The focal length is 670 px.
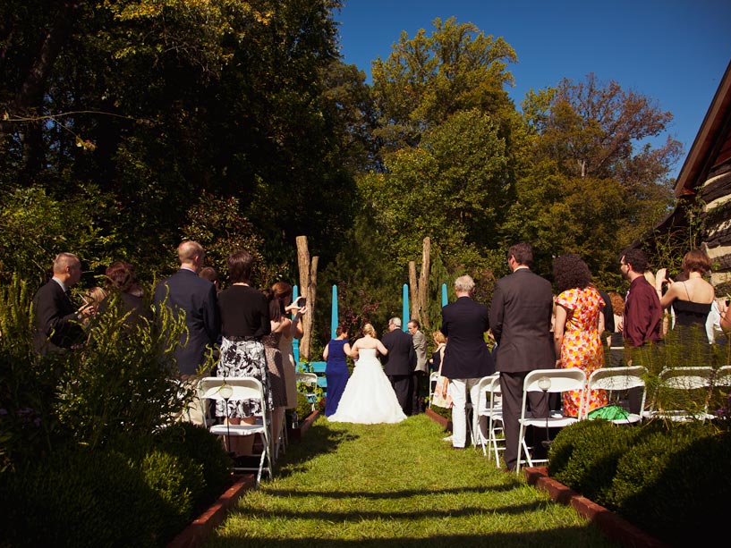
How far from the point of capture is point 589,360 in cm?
627

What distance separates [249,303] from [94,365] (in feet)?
7.27

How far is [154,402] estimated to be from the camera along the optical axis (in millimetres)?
4491

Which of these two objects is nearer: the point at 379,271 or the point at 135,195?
the point at 135,195

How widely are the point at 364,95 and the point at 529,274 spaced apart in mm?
36323

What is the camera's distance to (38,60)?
14793mm

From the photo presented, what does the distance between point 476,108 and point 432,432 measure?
27527mm

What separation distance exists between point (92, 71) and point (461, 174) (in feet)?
61.2

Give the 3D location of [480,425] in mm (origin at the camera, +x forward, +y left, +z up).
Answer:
(7512, -1304, -1717)

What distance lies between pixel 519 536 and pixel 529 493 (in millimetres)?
1136

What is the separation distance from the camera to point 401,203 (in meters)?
33.0

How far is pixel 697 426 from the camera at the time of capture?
420 cm

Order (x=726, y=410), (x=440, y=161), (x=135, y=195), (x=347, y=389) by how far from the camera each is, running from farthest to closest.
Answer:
1. (x=440, y=161)
2. (x=135, y=195)
3. (x=347, y=389)
4. (x=726, y=410)

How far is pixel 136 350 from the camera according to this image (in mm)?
4532

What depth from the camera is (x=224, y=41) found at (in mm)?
18594

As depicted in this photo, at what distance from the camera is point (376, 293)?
2290 cm

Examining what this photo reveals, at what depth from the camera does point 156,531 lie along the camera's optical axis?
11.1 ft

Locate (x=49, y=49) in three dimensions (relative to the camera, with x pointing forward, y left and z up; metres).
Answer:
(14.71, 6.91, 4.92)

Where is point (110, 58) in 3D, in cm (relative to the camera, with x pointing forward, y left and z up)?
(1750, 665, 562)

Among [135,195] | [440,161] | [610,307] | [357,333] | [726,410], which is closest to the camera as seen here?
[726,410]

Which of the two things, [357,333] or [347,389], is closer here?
[347,389]

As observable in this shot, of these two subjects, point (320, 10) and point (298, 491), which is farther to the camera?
point (320, 10)

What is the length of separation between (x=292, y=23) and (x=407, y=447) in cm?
1566
